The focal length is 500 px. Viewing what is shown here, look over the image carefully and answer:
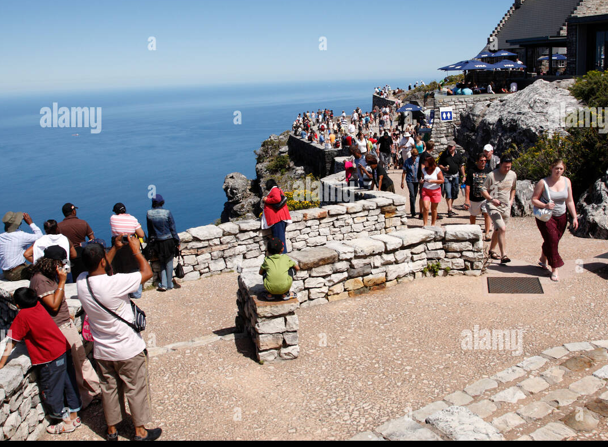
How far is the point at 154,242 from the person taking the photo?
31.0 ft

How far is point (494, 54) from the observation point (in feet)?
111

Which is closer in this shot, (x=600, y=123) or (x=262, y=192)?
(x=600, y=123)

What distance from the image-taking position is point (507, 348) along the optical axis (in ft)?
20.3

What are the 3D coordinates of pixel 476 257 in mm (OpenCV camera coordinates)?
(3037, 596, 8626)

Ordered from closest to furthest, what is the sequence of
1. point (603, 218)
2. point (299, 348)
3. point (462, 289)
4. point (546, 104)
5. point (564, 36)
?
point (299, 348)
point (462, 289)
point (603, 218)
point (546, 104)
point (564, 36)

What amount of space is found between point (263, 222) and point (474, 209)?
4405 millimetres

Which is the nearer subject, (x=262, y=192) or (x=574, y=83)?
(x=574, y=83)

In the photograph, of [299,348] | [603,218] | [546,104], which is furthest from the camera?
[546,104]

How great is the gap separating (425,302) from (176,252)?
4.85 metres

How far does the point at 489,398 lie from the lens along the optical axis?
500 cm

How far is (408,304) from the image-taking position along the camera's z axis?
7.62m

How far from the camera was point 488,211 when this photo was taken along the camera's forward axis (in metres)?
9.08

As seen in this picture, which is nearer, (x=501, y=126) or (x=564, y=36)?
(x=501, y=126)

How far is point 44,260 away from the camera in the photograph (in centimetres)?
495

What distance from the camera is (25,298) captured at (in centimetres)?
457

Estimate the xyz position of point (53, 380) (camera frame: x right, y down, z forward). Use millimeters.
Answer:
(-2336, 1459, 4748)

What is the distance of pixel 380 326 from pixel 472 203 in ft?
14.7

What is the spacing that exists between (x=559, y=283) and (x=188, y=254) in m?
6.87

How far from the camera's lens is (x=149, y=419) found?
185 inches

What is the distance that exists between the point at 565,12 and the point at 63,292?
3800cm

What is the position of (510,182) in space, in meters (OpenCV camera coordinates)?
(3.82, -0.75, 9.02)
